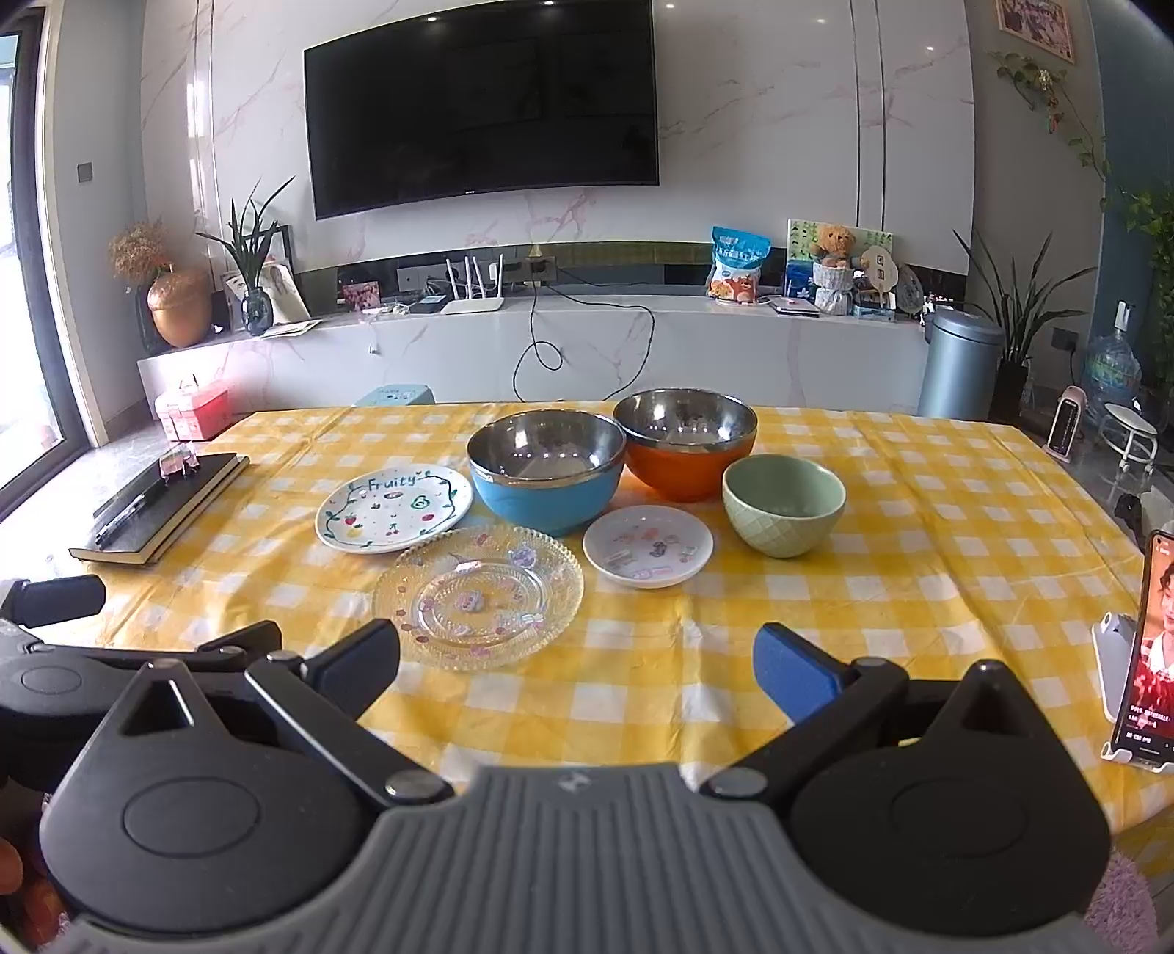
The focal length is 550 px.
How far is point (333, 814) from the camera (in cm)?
4.7
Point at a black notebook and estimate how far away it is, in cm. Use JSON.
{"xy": [173, 505], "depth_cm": 44.1}
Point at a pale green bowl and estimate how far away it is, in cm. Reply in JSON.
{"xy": [789, 485], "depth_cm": 40.8}
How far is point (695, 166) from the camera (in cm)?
144.7
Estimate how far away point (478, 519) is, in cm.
44.4
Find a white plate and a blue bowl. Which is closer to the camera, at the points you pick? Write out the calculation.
White plate: pixel (646, 548), depth ≈ 39.5 cm
Blue bowl: pixel (519, 452), depth ≈ 44.5 cm
Depths: 39.5 < 44.5
Closer: white plate
